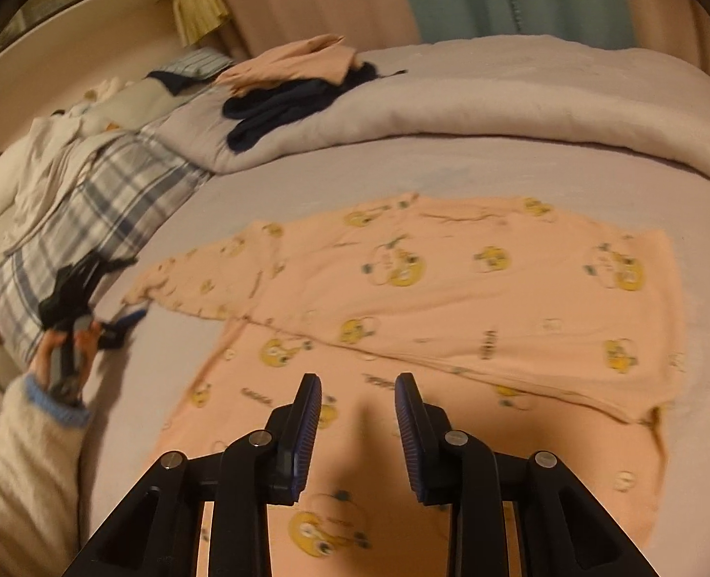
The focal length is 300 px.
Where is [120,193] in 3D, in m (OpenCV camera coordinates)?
(-0.421, -0.178, 0.403)

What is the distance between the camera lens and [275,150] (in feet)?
1.403

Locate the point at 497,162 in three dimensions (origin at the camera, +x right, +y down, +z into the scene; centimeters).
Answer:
(13.9, -12.6, 25.6)

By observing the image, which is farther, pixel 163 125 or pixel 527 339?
pixel 163 125

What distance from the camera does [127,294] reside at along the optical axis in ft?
1.172

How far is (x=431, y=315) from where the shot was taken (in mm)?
164

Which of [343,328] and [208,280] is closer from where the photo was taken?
[343,328]

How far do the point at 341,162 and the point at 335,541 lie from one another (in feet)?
1.229

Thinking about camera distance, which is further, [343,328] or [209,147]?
[209,147]

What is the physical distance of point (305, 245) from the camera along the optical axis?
25.7cm

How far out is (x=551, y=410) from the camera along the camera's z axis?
0.344 ft

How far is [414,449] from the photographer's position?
0.231 feet

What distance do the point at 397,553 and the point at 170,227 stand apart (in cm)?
53.7

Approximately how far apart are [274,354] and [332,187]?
205 mm

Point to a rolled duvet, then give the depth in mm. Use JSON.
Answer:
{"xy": [533, 93], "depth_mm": 231}

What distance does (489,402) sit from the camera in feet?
0.394

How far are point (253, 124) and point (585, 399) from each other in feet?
1.632

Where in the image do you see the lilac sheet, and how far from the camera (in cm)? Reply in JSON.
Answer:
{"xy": [582, 176], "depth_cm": 20.7}

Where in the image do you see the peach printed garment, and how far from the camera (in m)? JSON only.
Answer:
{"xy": [460, 312], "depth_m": 0.160}

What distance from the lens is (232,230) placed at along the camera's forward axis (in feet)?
1.106
